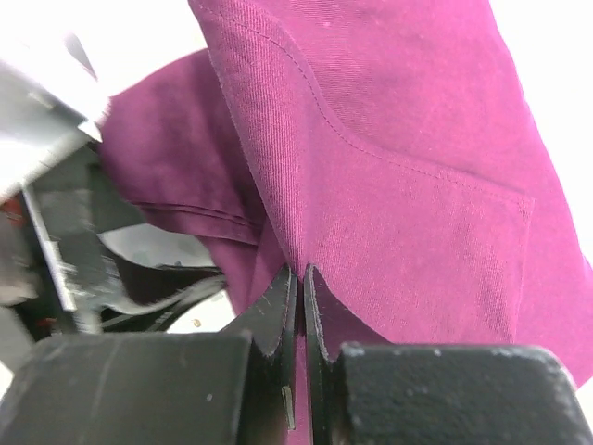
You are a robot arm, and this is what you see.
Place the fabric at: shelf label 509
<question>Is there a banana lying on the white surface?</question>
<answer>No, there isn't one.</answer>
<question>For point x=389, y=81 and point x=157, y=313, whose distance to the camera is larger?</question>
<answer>point x=389, y=81</answer>
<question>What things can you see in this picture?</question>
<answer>A folded piece of magenta fabric, dark gripper fingers, a white surface and some blurry clutter on the left.</answer>
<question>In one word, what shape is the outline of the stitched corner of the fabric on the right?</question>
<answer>Angular</answer>
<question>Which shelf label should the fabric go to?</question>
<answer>Shelf label 509</answer>
